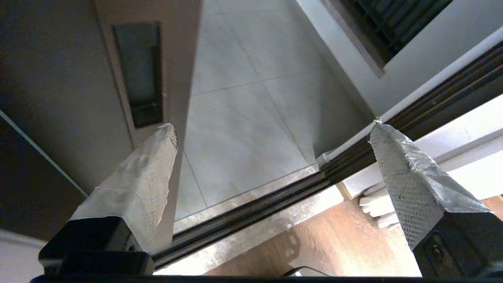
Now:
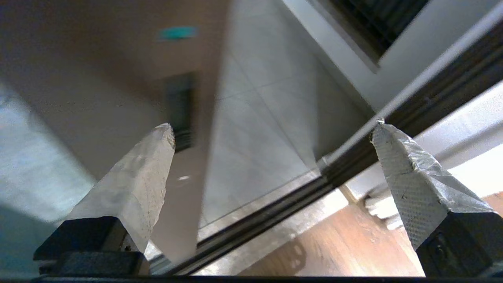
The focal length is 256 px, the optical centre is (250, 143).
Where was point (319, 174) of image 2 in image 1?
[317, 170]
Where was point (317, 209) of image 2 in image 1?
[314, 203]
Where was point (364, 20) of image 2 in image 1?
[373, 25]
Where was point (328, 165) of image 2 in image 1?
[327, 161]
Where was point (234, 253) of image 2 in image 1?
[231, 238]
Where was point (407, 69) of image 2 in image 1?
[410, 77]
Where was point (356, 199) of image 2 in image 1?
[351, 196]
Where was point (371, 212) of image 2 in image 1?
[364, 210]
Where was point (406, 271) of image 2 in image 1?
[392, 266]
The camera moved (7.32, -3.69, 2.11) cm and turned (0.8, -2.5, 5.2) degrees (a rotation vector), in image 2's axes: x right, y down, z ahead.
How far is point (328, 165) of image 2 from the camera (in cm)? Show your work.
Same point in image 1: (327, 161)
Lens distortion: small
Without the rotation = (327, 161) rotated by (-0.8, 2.5, -5.2) degrees = (341, 157)
Parallax in x = 341 - 328 = 13 px
Pixels from centre = 341 - 250 = 91 px
Depth = (focal length · move right - pixels from centre · move ahead) / parallax = (256 · 7.32 - 91 · 2.11) / 13 = (1873.92 - 192.01) / 13 = 1681.91 / 13 = 129.4 cm
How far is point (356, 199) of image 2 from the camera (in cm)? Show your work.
Same point in image 1: (351, 196)
Lens distortion: small
Without the rotation = (351, 196) rotated by (-0.8, 2.5, -5.2) degrees = (369, 191)
Parallax in x = 369 - 356 = 13 px
Pixels from centre = 369 - 250 = 119 px
Depth = (focal length · move right - pixels from centre · move ahead) / parallax = (256 · 7.32 - 119 · 2.11) / 13 = (1873.92 - 251.09) / 13 = 1622.83 / 13 = 124.8 cm
